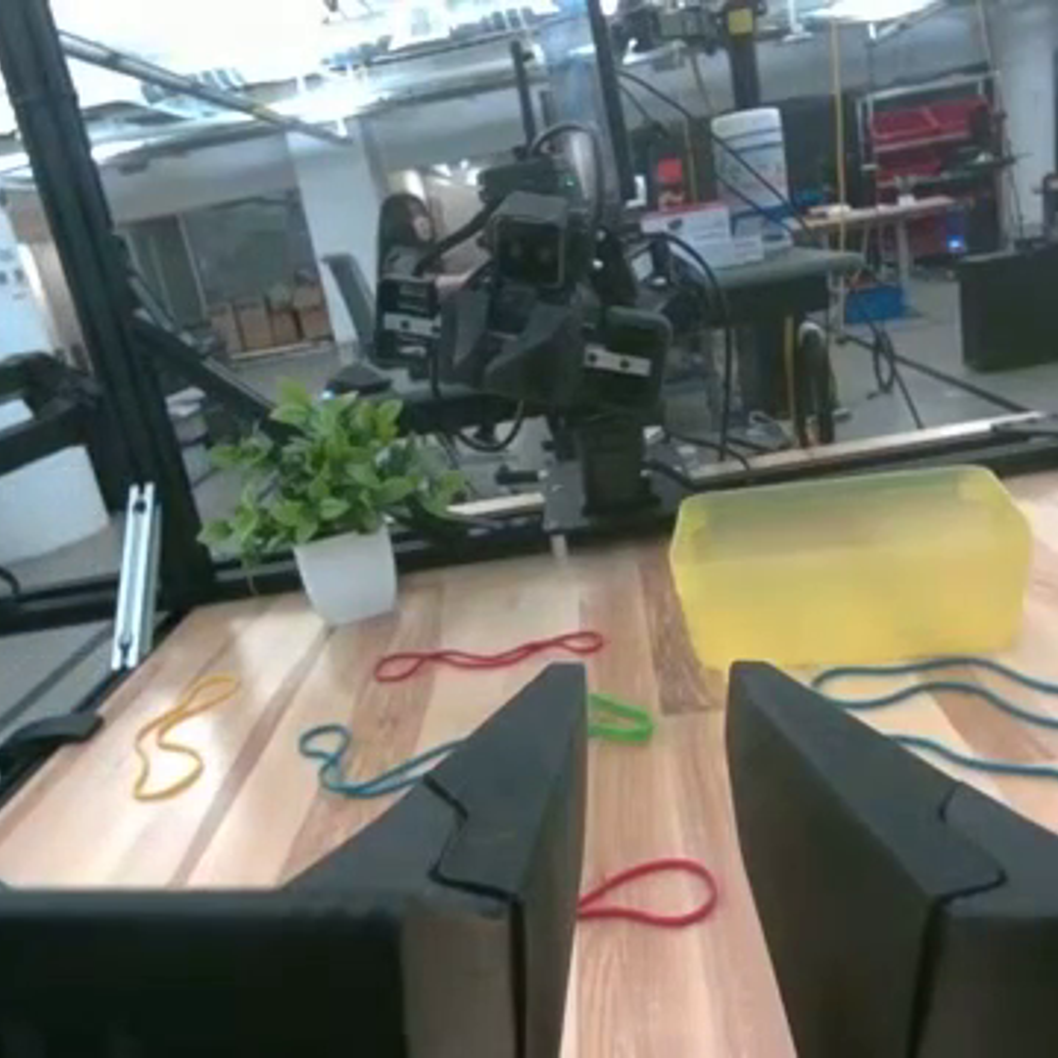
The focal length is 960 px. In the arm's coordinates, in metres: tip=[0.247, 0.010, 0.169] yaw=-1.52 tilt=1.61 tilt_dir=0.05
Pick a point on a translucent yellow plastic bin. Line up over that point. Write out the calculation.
Translucent yellow plastic bin: at (841, 571)
Spot straight below the gripper: below the picture
Offset right in the picture ≈ 0.114 m
Offset up in the picture ≈ 0.367 m
Picture right, in the arm's axes = (cos(yaw), sin(yaw)) = (cos(-1.52), sin(-1.52)) = (0.051, -0.999)
Picture up, in the arm's axes = (-sin(yaw), cos(yaw)) = (0.999, 0.051)
Move = offset right × picture right + offset up × picture up = 0.114 × (0.051, -0.999) + 0.367 × (0.999, 0.051) = (0.372, -0.095) m
New position = tip + move = (0.247, 0.010) + (0.372, -0.095) = (0.619, -0.085) m
Length of the move = √(0.372² + (-0.095)²) = 0.384 m
Lined up already (within 0.02 m)? 0.384 ≥ 0.02, so no
